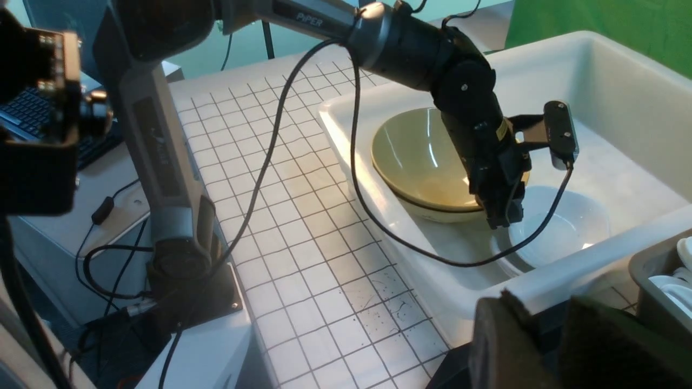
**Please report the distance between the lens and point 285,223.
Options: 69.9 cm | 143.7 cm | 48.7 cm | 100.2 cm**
69.9 cm

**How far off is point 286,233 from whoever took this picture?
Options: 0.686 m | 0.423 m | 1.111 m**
0.686 m

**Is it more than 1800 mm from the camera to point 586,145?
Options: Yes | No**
No

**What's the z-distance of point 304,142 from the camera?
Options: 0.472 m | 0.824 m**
0.824 m

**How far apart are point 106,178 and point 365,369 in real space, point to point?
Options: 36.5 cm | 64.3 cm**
64.3 cm

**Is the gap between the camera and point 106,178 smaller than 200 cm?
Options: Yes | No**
Yes

